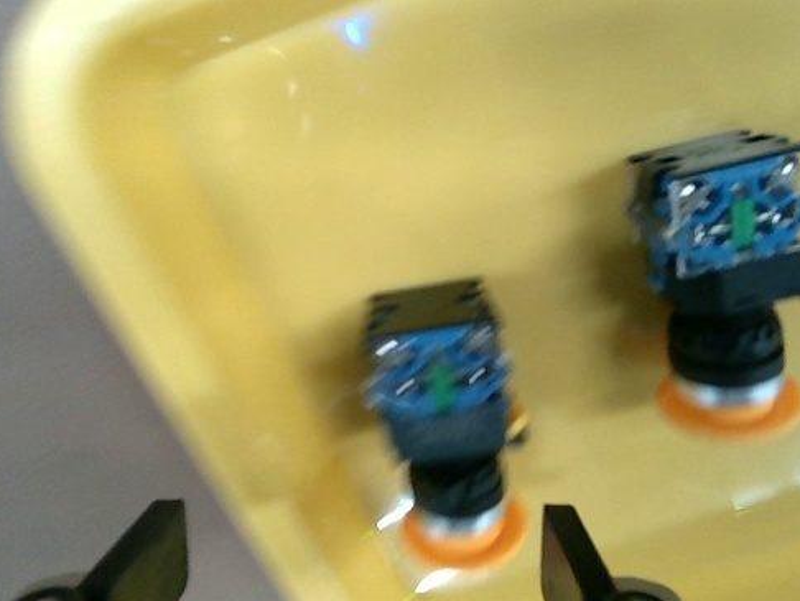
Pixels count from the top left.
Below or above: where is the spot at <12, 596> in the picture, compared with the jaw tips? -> Below
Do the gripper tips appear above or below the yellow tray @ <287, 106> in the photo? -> Below
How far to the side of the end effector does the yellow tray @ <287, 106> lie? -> Left by 2.1 centimetres
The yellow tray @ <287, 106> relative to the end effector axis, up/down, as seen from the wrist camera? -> Up by 10.6 centimetres
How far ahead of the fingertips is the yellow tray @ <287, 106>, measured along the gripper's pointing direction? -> 1.1 centimetres
